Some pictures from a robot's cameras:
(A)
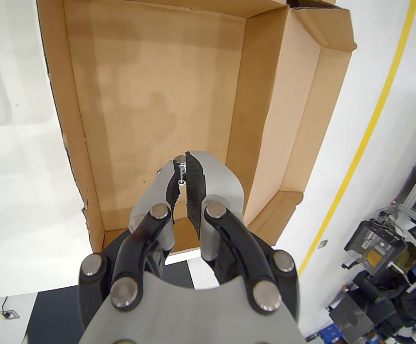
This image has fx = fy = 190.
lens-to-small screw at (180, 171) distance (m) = 0.125
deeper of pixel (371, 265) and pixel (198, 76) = pixel (371, 265)
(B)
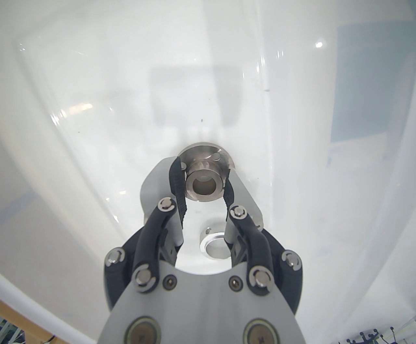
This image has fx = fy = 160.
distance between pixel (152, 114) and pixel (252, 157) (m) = 0.091
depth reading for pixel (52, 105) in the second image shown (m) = 0.118
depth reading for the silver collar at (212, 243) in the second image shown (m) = 0.182
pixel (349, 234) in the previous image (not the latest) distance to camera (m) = 2.341
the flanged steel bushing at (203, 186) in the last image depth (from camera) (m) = 0.134
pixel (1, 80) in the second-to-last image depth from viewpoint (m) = 0.168
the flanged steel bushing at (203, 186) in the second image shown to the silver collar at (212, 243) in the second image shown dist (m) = 0.086
